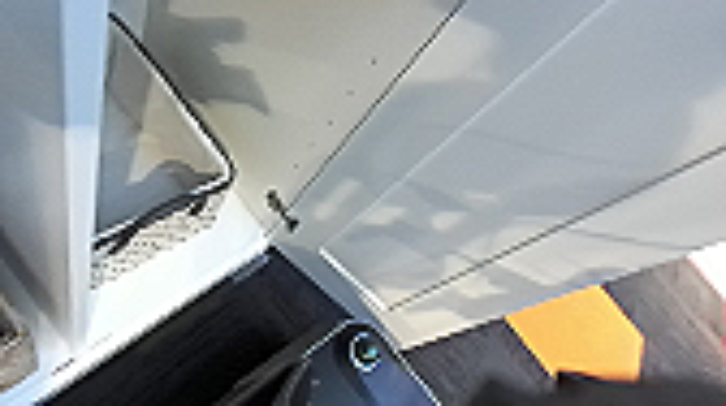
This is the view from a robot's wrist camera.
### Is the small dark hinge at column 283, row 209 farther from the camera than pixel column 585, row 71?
yes

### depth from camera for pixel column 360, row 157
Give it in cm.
approx. 59.1 cm

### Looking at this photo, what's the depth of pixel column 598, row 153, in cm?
approx. 42.3 cm

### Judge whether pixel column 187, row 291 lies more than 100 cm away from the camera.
no

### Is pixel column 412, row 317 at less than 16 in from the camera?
no

